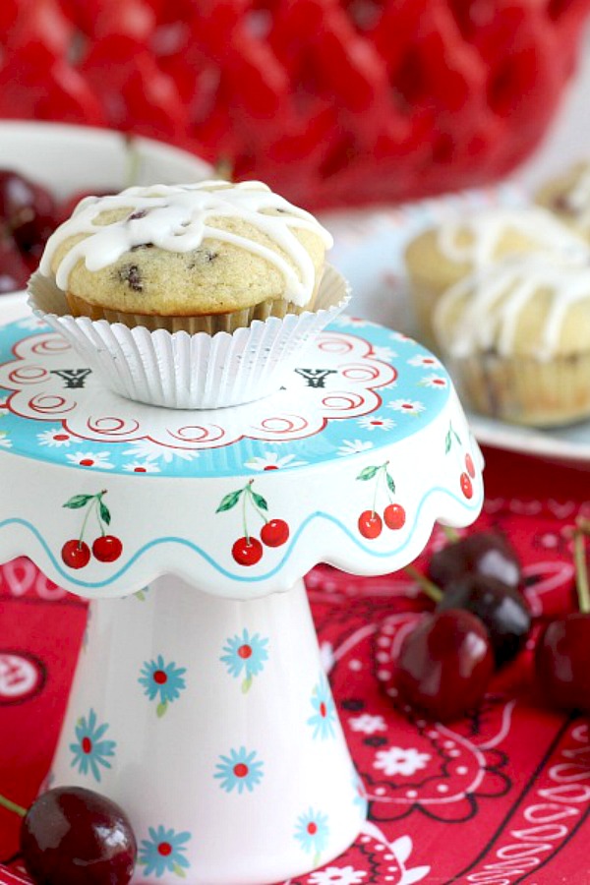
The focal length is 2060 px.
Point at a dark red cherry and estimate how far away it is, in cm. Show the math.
Pixel: (445, 664)
Endpoints: (429, 715), (463, 611)
Size in the image = √((463 − 429)² + (715 − 611)²) = 109 px
Real size ≈ 2.8 cm
Distance from the camera = focal length × real size / size in the image = 2060 × 2.8 / 109 = 52.9 cm
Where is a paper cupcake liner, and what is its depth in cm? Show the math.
Pixel: (191, 354)
Endpoints: (34, 313), (321, 330)
Size in the image = √((321 − 34)² + (330 − 313)²) = 288 px
Real size ≈ 6.1 cm
Distance from the camera = focal length × real size / size in the image = 2060 × 6.1 / 288 = 43.6 cm
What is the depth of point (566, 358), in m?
0.693
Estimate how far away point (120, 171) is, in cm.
66.0
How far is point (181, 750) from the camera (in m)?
0.463
